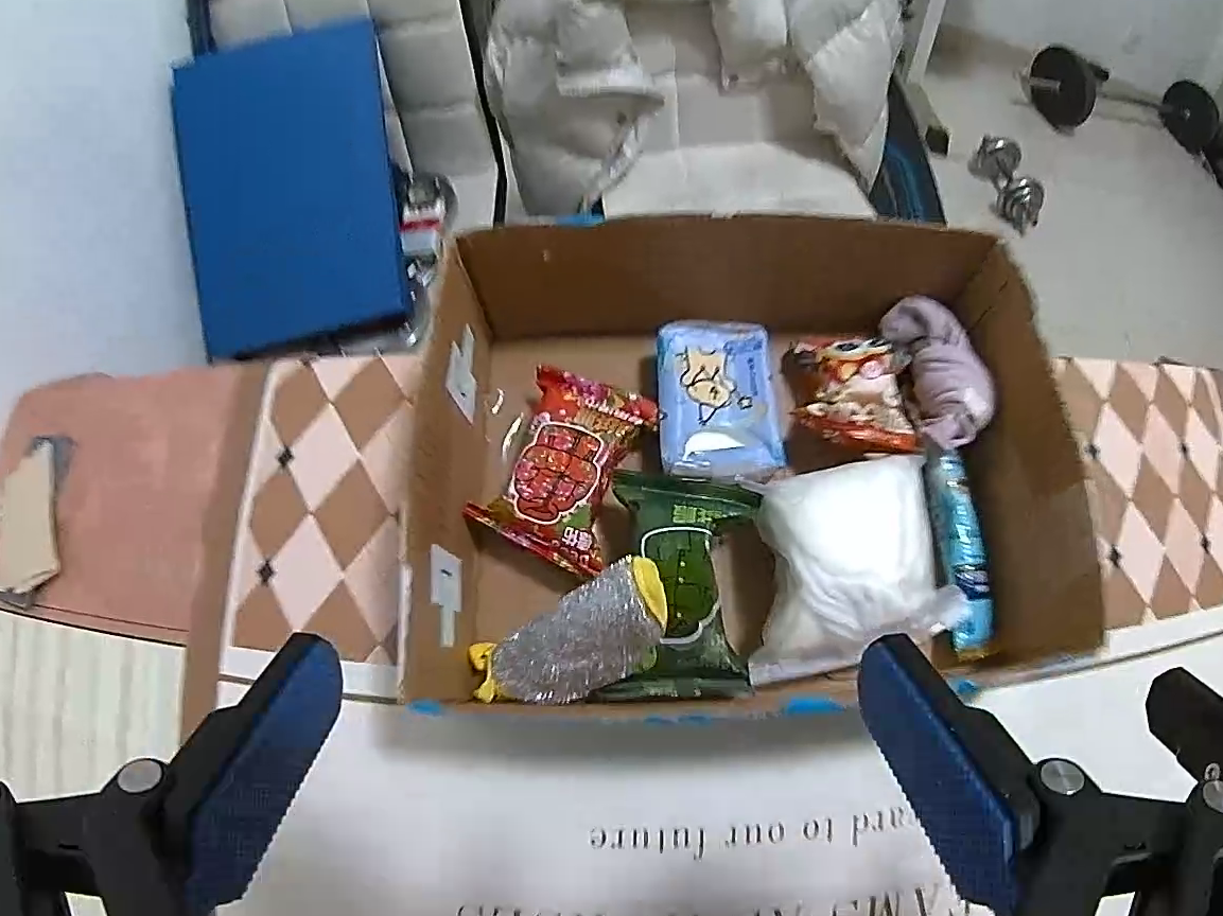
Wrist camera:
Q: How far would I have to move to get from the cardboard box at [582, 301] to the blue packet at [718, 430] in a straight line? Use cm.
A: approx. 11.7 centimetres
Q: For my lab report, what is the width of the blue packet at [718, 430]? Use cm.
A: approx. 7.1 centimetres
